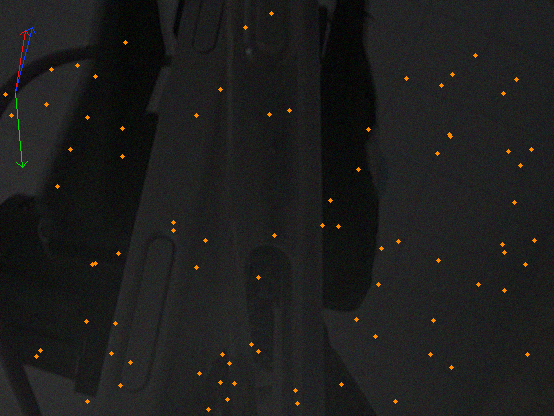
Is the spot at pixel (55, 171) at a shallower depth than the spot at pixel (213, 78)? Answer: no
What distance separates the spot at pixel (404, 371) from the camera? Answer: Around 0.710 m.
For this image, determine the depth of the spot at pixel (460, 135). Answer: Close to 0.713 m.
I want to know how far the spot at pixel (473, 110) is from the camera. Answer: Its depth is about 0.713 m.
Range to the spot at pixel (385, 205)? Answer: About 0.709 m.
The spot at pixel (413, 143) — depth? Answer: Close to 0.710 m.
